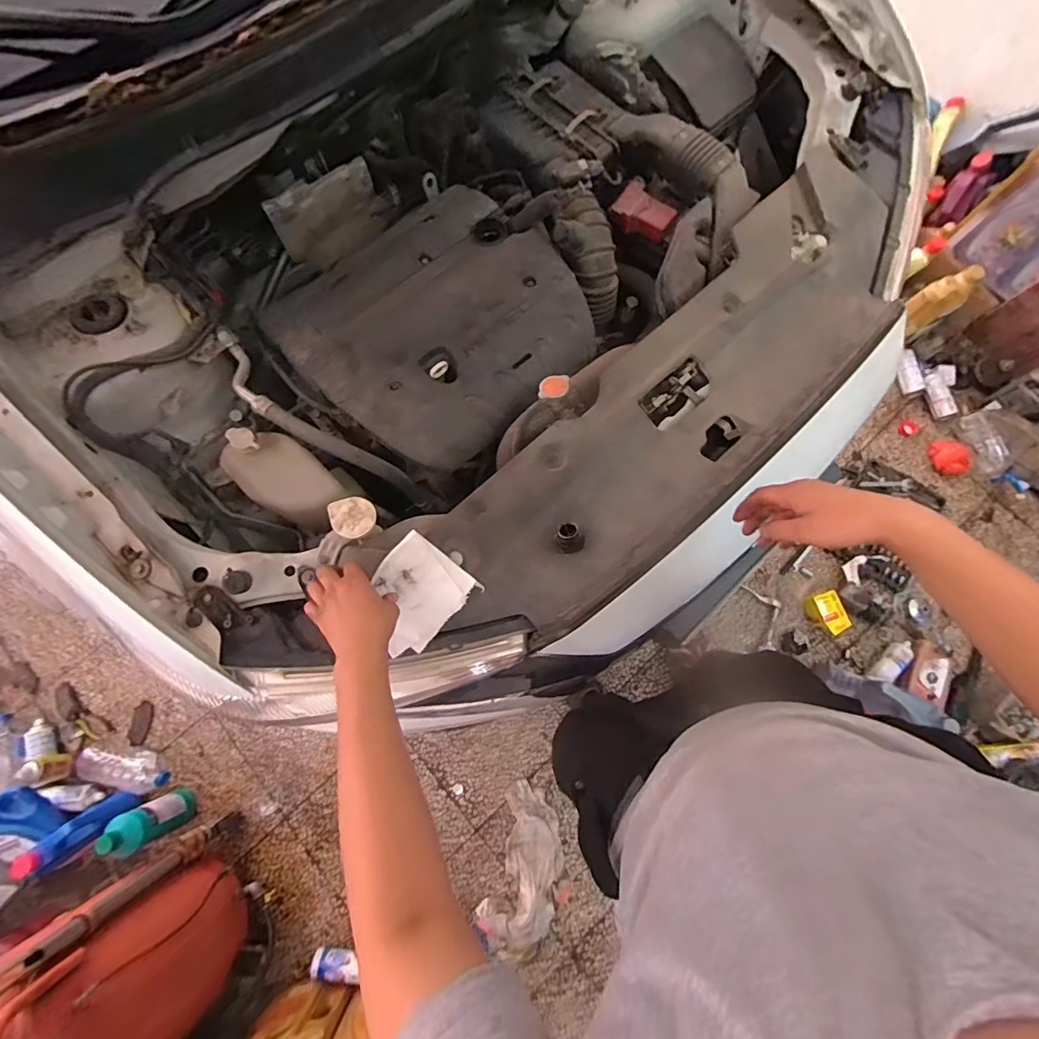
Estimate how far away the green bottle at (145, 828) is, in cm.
122.4
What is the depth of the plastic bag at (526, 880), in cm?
126.1
